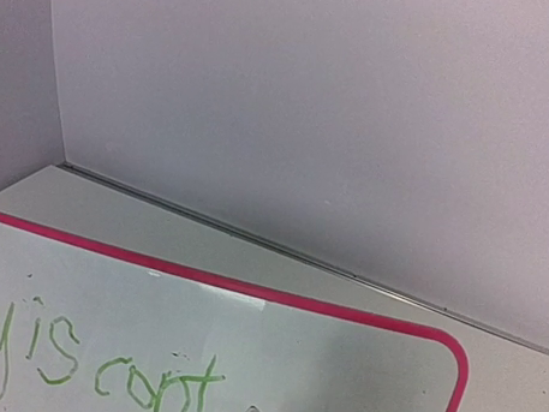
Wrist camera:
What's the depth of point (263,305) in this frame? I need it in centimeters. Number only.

20.4

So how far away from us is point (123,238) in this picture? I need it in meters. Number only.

0.629

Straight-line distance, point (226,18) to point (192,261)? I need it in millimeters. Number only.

361

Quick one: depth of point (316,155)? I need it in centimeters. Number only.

59.2

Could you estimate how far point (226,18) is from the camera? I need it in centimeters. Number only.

56.0

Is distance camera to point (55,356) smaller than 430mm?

Yes

